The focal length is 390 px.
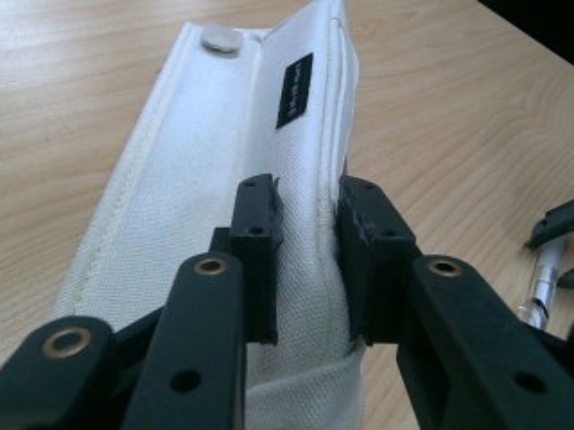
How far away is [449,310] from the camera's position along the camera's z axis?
0.063 metres

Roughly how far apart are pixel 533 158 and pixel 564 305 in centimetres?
14.1

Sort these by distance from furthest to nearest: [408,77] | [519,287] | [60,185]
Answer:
[408,77] > [519,287] > [60,185]

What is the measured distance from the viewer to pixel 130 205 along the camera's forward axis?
0.591 ft

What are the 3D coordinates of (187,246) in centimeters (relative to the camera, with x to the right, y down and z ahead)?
(-4.5, 1.4, 17.3)

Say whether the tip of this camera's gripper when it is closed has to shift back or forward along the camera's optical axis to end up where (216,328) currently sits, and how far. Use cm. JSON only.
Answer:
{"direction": "back", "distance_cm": 5.2}

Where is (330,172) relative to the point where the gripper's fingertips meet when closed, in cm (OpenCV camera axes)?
(0.5, -1.5, 1.1)

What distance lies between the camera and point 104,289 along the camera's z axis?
0.507 ft

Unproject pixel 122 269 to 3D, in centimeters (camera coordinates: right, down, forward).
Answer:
(-6.9, 2.3, 16.2)

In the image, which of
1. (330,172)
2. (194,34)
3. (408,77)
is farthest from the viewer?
(408,77)

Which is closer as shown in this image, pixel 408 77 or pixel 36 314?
pixel 36 314

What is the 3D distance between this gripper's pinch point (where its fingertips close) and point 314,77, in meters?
0.071

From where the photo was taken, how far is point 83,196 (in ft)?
0.599

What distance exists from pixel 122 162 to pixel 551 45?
62.7 centimetres

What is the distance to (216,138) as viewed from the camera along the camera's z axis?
20.9 cm

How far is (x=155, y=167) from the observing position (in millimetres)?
194

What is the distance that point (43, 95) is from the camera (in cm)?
21.1

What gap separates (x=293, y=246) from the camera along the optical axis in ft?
0.340

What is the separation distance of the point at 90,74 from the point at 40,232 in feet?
0.370

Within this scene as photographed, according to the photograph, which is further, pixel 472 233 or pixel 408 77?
pixel 408 77

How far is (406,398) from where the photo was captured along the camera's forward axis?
6.72 inches

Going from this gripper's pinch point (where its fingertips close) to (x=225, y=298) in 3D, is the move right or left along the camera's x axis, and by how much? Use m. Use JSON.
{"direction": "left", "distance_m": 0.019}

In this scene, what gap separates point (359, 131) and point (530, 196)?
13.8cm

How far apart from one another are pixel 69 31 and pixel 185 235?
17.4cm

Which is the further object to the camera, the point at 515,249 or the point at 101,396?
the point at 515,249

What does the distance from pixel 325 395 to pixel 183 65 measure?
21.4 cm

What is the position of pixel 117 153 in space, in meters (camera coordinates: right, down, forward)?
(-0.089, -0.033, 0.202)
